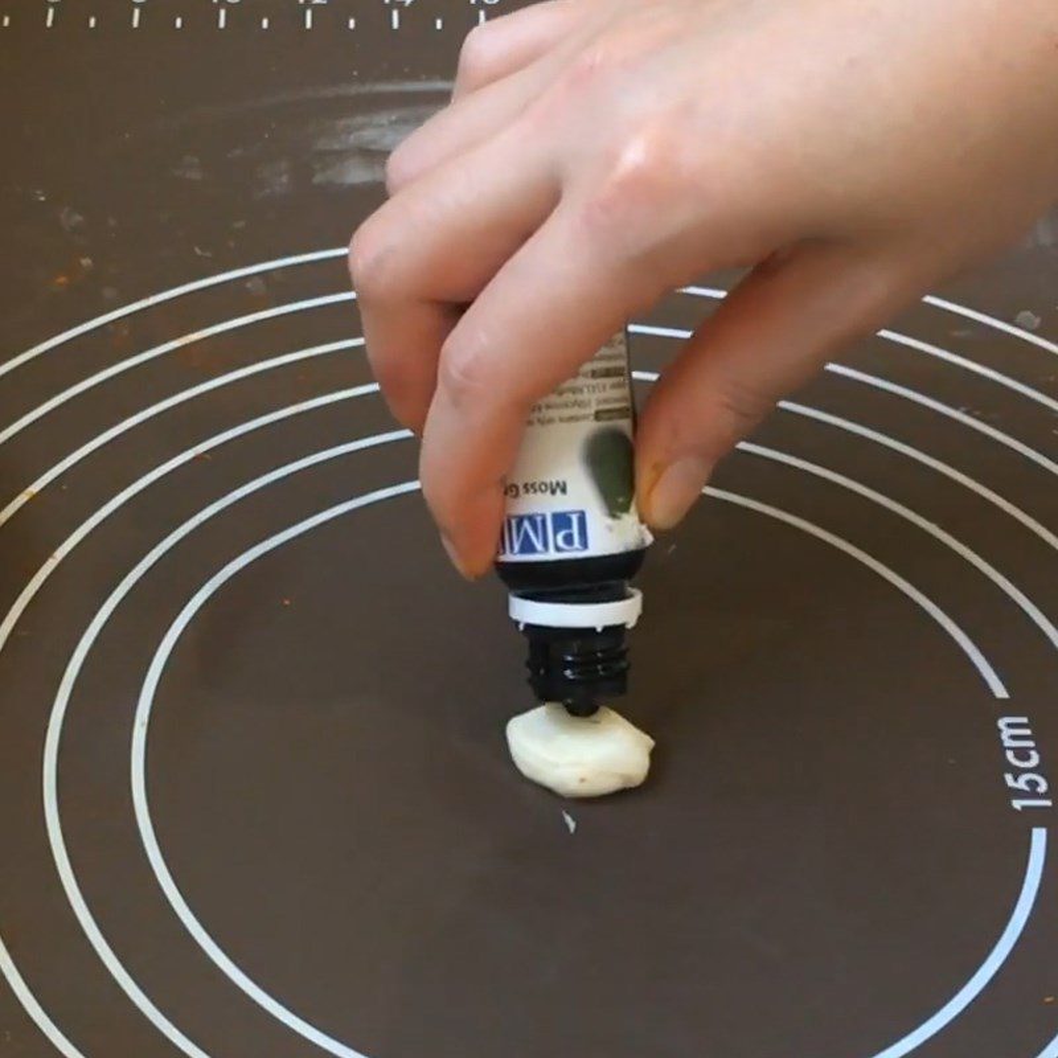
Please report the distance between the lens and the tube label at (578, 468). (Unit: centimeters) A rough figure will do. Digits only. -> 37
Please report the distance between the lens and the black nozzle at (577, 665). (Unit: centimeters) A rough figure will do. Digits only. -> 38
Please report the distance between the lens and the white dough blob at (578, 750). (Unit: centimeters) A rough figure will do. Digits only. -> 39
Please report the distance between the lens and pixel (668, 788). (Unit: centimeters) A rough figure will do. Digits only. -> 39
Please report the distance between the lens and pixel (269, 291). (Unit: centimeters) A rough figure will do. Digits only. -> 48
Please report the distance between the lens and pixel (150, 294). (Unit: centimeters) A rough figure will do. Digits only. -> 48
